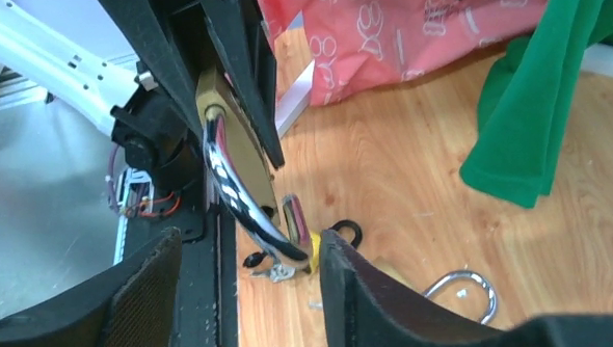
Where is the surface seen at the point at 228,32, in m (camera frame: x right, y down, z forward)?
(-0.035, -0.063, 0.197)

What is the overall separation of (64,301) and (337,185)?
463 millimetres

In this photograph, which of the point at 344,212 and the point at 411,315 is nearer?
the point at 411,315

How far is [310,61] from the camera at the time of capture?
67.2cm

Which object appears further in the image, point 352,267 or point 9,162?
point 9,162

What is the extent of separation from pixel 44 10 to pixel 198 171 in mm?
387

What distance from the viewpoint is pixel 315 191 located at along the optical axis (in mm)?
538

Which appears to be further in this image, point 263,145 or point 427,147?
point 427,147

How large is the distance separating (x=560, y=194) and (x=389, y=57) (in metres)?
0.238

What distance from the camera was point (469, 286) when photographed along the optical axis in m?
0.441

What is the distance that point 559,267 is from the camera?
43.8 centimetres

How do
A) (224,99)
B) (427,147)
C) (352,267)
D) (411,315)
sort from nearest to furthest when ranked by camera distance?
(411,315) < (352,267) < (224,99) < (427,147)

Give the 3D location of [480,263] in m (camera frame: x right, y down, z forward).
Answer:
(0.170, 0.089, 0.453)

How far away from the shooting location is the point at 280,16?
509 millimetres

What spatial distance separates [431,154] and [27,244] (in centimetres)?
53.1

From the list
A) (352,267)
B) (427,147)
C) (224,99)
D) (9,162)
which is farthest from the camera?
(9,162)

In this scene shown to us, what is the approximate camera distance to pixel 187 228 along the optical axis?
1.735 feet

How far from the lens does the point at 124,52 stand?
2.522 feet

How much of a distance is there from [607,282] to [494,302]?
101 millimetres

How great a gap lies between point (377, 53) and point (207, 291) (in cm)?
33.5

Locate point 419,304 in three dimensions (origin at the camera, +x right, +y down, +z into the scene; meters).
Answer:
(0.021, 0.025, 0.086)

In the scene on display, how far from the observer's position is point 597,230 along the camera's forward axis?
0.454 metres

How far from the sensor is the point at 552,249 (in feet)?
1.472
